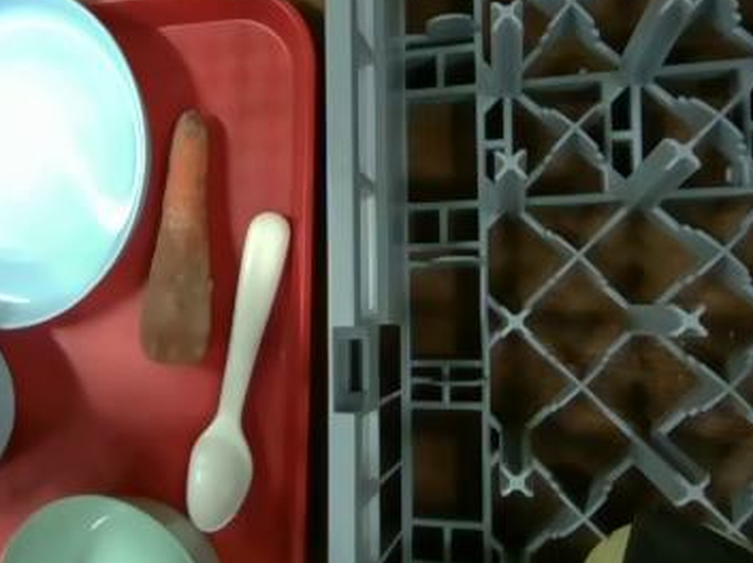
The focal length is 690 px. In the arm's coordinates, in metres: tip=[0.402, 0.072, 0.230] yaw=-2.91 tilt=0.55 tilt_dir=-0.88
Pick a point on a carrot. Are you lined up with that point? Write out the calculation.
Carrot: at (178, 308)
Where the gripper would land: (431, 391)
Error right in the image ≈ -0.117 m
Error up in the image ≈ 0.038 m
Image right, in the arm's axes = (cos(yaw), sin(yaw)) = (cos(-2.91), sin(-2.91)) = (-0.973, -0.230)
Image up, in the arm's axes = (-sin(yaw), cos(yaw)) = (0.230, -0.973)
Move = error right * image right + error up * image up = -0.117 * (-0.973, -0.230) + 0.038 * (0.230, -0.973) = (0.123, -0.010) m
New position = tip + move = (0.402, 0.072) + (0.123, -0.010) = (0.525, 0.062) m
Length of the move = sqrt(0.123^2 + (-0.010)^2) = 0.123 m
Lined up (within 0.02 m)? 0.123 >= 0.02, so no
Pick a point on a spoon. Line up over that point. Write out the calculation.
Spoon: at (220, 461)
Where the gripper would land: (431, 391)
Error right in the image ≈ -0.102 m
Error up in the image ≈ -0.038 m
Image right, in the arm's axes = (cos(yaw), sin(yaw)) = (cos(-2.91), sin(-2.91)) = (-0.973, -0.230)
Image up, in the arm's axes = (-sin(yaw), cos(yaw)) = (0.230, -0.973)
Move = error right * image right + error up * image up = -0.102 * (-0.973, -0.230) + (-0.038) * (0.230, -0.973) = (0.091, 0.060) m
New position = tip + move = (0.402, 0.072) + (0.091, 0.060) = (0.493, 0.132) m
Length of the move = sqrt(0.091^2 + 0.060^2) = 0.109 m
Lined up before the move (within 0.02 m)? 0.109 >= 0.02, so no
